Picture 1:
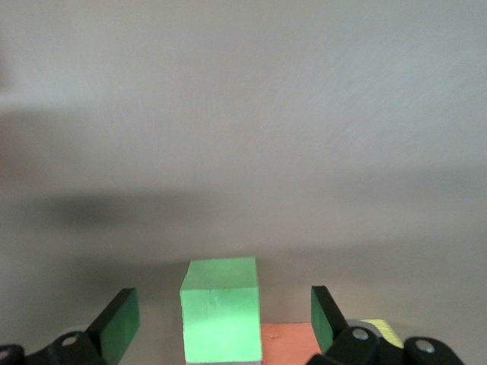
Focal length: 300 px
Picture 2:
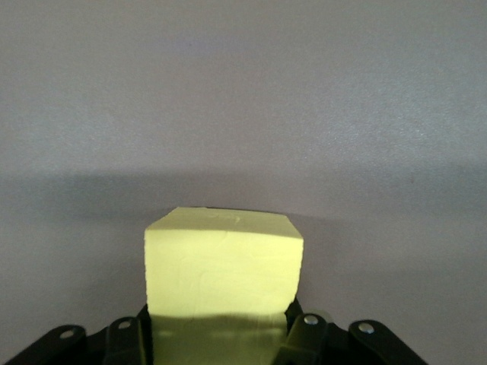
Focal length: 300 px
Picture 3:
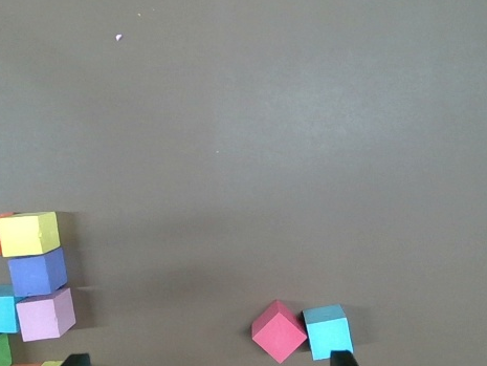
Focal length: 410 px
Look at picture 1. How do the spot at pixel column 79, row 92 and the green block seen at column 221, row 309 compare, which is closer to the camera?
The green block seen at column 221, row 309.
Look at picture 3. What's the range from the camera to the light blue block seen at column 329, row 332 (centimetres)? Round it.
59 cm.
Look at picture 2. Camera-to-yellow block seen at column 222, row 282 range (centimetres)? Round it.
11 cm.
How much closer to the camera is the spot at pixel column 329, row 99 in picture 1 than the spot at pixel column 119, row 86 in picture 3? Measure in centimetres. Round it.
38 cm.
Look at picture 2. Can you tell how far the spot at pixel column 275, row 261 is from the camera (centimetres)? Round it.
11 cm.
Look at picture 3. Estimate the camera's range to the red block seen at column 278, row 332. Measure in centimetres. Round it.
59 cm.
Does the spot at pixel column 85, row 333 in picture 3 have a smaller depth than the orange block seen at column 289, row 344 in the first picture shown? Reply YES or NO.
NO.
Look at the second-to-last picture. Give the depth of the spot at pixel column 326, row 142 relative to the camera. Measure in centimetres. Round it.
17 cm.
